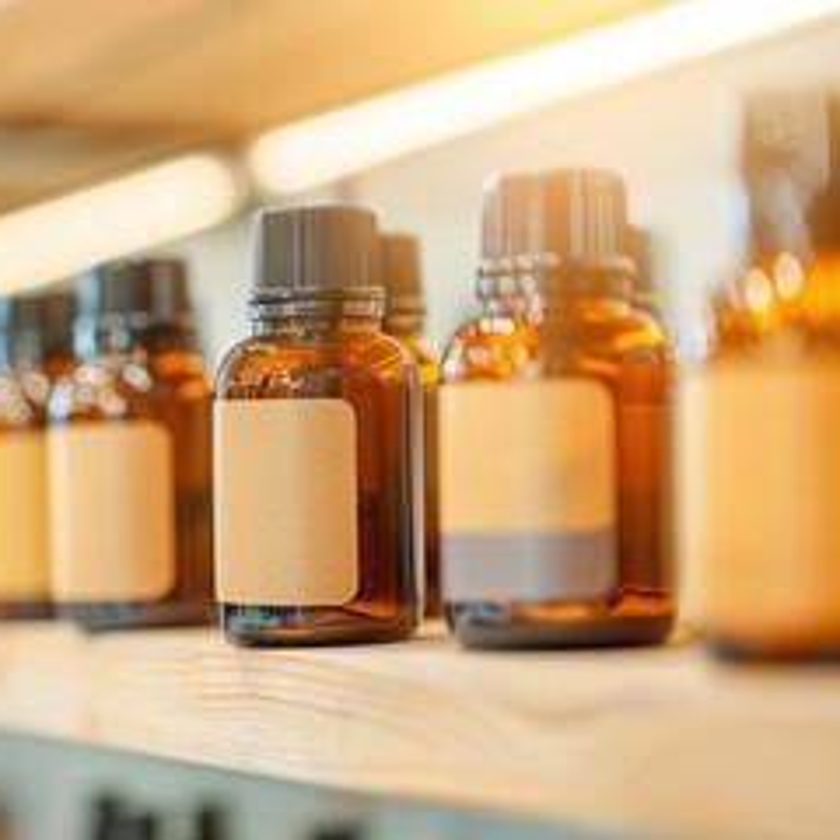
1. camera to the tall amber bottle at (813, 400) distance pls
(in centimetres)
Roughly 57.7 centimetres.
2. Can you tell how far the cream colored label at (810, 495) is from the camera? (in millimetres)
About 578 millimetres from the camera.
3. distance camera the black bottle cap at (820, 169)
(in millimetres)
It's 594 millimetres away.
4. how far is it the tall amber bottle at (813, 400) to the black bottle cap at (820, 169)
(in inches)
About 1.5 inches, straight-line.
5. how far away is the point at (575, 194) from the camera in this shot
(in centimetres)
About 69.5 centimetres from the camera.
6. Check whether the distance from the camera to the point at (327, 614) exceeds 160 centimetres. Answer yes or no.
No.
